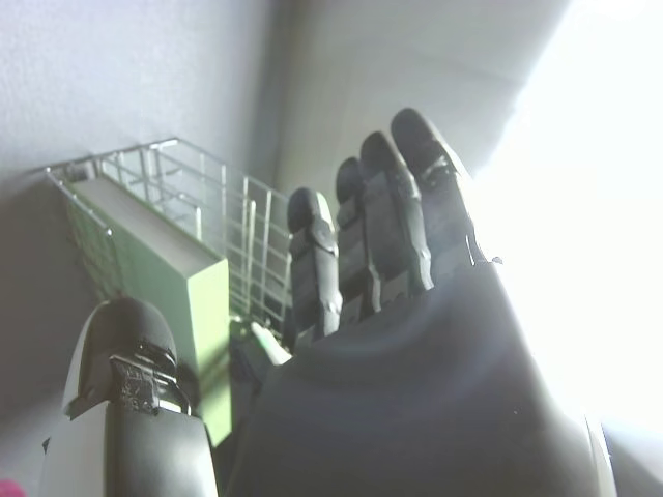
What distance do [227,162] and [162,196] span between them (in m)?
0.09

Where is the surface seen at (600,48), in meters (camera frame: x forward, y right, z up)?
(0.296, 0.224, 0.189)

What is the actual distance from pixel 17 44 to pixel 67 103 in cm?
4.3

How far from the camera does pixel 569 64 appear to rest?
1.016 feet

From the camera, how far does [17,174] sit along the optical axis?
229 millimetres

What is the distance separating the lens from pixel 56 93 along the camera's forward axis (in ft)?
0.74

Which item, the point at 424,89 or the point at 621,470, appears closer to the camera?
the point at 424,89

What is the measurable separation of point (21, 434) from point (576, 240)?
64.2 centimetres

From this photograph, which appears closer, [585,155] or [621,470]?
[585,155]

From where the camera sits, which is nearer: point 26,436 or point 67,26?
point 67,26

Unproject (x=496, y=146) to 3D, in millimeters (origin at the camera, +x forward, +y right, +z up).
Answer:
(364, 158, 121)

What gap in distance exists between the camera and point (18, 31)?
7.56 inches

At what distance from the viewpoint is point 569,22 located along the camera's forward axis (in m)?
0.30

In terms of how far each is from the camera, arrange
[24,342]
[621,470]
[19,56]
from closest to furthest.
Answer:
[19,56] → [24,342] → [621,470]

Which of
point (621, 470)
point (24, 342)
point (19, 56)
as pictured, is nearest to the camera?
point (19, 56)

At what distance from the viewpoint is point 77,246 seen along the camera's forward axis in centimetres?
28.9

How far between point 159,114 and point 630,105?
42.9 centimetres

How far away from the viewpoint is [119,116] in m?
0.27

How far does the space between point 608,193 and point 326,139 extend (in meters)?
0.32

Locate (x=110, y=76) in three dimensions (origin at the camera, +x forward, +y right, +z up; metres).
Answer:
(0.247, -0.180, 0.136)

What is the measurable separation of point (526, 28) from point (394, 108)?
143mm

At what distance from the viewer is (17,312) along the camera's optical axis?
0.27 meters

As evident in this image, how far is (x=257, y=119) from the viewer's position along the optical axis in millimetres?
392
